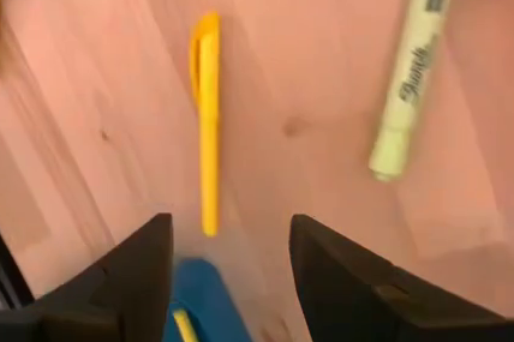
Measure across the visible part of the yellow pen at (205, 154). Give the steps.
True size ≈ 13.7 cm
Edge pixels: (205, 15), (205, 235)
Size in pixels = 235 - 15 = 220 px
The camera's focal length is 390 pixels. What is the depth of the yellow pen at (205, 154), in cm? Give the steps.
Depth = focal length × true size / size in pixels = 390 × 13.7 / 220 = 24.3 cm
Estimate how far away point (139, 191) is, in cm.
26.9
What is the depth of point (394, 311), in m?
0.06
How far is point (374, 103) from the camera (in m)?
0.22
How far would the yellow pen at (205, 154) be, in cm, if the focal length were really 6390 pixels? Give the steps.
Depth = focal length × true size / size in pixels = 6390 × 13.7 / 220 = 397.9 cm
